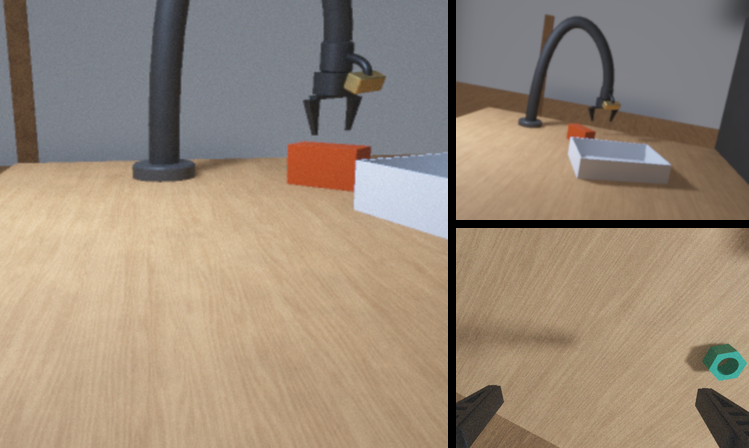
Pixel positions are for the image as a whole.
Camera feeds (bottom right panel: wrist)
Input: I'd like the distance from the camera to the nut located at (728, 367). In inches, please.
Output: Looks like 5.0 in.
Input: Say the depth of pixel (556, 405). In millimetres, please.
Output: Approximately 154 mm.
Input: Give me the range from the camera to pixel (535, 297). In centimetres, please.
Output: Its depth is about 11.9 cm.
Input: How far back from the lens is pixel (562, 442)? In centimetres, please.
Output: The camera is 17.1 cm from pixel (562, 442).
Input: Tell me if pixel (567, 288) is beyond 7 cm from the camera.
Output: Yes.
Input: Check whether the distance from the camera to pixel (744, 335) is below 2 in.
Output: No.
